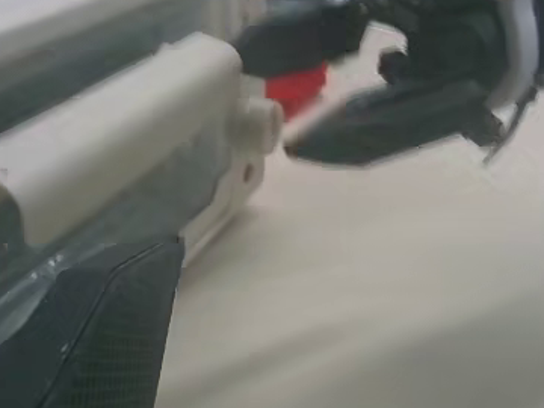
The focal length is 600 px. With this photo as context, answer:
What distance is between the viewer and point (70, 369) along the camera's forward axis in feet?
0.212

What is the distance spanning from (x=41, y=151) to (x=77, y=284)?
116 mm

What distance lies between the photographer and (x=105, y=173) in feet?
0.637

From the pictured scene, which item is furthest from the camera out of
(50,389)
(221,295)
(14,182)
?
(221,295)

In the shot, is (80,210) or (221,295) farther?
(221,295)

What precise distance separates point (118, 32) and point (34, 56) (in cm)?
3.8

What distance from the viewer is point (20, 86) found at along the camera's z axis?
0.611ft

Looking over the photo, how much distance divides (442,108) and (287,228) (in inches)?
8.01

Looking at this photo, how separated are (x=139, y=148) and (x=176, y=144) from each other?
0.073 ft

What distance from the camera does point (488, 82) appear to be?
235 mm

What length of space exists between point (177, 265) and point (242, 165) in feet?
0.868

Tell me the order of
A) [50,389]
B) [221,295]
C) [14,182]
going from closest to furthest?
1. [50,389]
2. [14,182]
3. [221,295]

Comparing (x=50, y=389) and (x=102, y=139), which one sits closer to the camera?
(x=50, y=389)

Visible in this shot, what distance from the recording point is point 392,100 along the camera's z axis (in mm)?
216

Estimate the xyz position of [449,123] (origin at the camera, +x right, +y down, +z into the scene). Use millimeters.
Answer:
(65, -30, 213)

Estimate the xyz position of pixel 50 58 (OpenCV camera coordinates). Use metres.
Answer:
(-0.067, -0.045, 0.192)

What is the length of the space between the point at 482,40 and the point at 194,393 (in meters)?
0.208

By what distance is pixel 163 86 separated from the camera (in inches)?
8.65

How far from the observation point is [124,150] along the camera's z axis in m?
0.199

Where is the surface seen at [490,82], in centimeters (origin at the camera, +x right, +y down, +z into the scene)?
(8.9, -5.0, 23.6)

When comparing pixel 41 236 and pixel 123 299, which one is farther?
pixel 41 236

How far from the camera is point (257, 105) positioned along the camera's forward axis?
31.2 cm

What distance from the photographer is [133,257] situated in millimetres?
84
